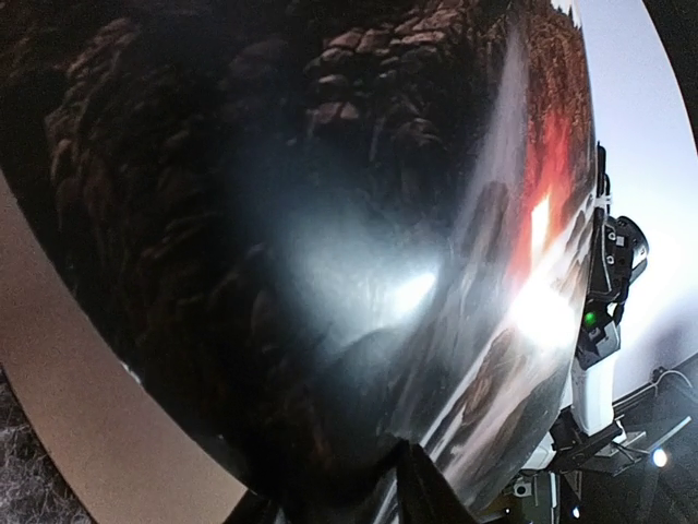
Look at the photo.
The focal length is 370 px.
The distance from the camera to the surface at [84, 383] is 16 cm.
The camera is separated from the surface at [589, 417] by 42 cm.
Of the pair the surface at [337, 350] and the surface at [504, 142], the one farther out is the surface at [504, 142].
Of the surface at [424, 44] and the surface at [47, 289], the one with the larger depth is the surface at [47, 289].
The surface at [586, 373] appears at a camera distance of 38 cm.
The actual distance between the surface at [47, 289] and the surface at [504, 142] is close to 21 cm.
